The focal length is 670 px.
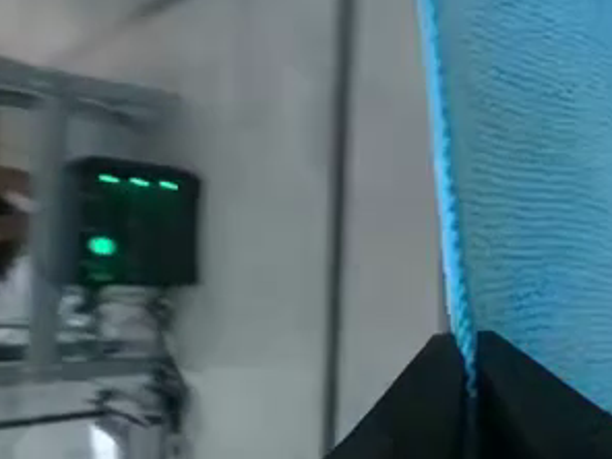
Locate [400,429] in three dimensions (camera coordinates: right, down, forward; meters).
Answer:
(0.010, 0.021, 0.070)

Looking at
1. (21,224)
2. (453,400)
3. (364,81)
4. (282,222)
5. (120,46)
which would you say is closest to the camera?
(453,400)

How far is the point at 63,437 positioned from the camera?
9.510ft

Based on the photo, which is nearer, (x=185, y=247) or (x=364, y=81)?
(x=364, y=81)

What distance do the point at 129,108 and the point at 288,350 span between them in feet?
4.749

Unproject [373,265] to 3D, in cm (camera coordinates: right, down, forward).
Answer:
(19.8, 10.5, 191.3)

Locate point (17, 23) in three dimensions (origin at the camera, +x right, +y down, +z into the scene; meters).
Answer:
(-1.865, -1.347, 4.716)

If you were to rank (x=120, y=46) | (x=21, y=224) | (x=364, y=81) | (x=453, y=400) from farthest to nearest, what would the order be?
(x=120, y=46)
(x=21, y=224)
(x=364, y=81)
(x=453, y=400)

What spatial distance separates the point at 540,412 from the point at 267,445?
2.304 meters

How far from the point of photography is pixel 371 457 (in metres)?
0.064

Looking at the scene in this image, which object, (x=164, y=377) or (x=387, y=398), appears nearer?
(x=387, y=398)

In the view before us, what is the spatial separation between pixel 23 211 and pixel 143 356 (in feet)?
2.322

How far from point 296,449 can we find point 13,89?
172.3 centimetres

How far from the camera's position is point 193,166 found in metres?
2.798

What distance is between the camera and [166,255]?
2663 mm

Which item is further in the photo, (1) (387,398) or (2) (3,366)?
(2) (3,366)

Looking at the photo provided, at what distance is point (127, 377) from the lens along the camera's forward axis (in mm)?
2774

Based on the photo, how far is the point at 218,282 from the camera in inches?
101.98

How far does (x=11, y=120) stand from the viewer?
110.74 inches

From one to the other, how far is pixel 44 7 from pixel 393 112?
10.442 ft

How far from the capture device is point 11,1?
189.70 inches

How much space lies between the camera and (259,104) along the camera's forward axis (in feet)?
8.011

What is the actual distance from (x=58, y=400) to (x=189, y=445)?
23.30 inches
